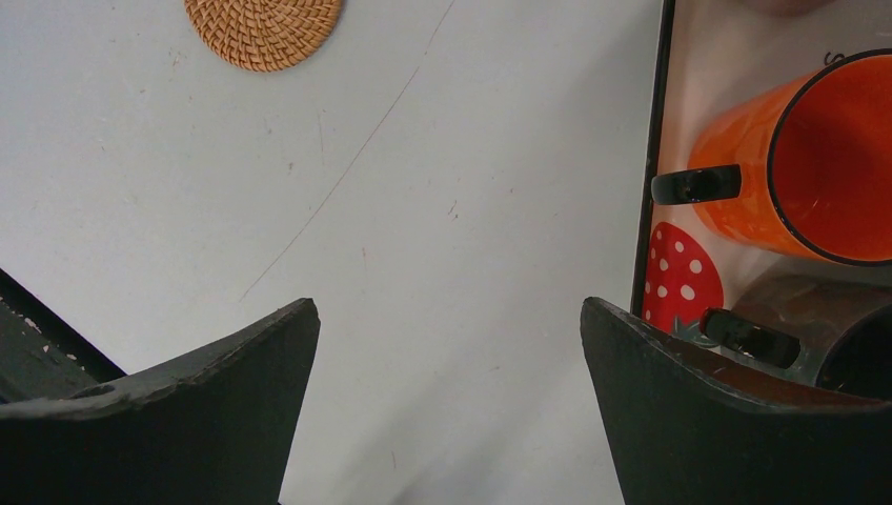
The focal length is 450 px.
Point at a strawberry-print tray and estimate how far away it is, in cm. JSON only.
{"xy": [735, 49], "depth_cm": 25.8}
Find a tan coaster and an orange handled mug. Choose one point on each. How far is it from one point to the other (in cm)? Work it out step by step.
Tan coaster: at (264, 34), depth ≈ 27.5 cm
Orange handled mug: at (812, 141), depth ≈ 25.3 cm
Gap in the image plane ≈ 32.6 cm
Depth gap = 27.5 − 25.3 = 2.2 cm
Total distance = √(gap in the image plane² + depth gap²) = √(32.6² + 2.2²) = 32.7 cm
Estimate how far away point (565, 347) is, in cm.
28.6
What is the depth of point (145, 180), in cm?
29.4
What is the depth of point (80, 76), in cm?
28.9
